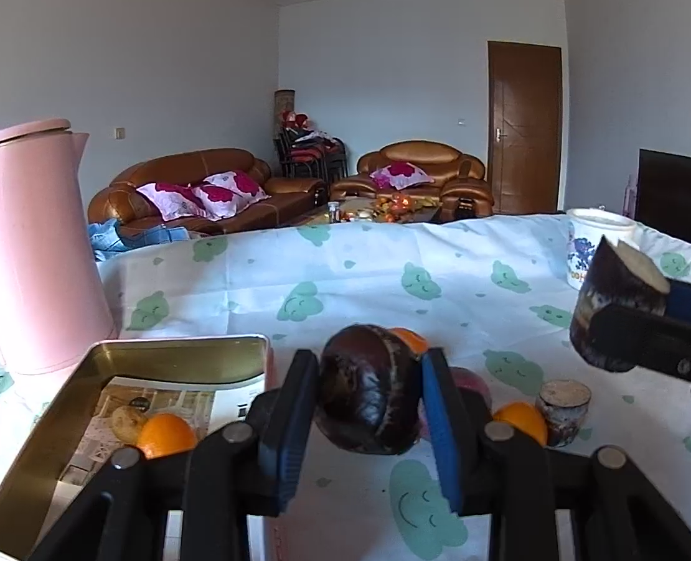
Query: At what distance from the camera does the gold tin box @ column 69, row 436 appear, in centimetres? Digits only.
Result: 19.3
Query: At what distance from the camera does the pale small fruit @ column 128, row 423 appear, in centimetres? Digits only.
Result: 20.6
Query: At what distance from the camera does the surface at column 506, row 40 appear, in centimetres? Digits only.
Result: 340.7
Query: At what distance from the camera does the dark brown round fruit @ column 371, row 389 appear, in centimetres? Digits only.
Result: 10.8
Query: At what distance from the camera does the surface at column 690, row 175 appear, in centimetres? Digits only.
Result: 105.9
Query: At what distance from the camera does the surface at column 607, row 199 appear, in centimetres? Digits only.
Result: 273.3
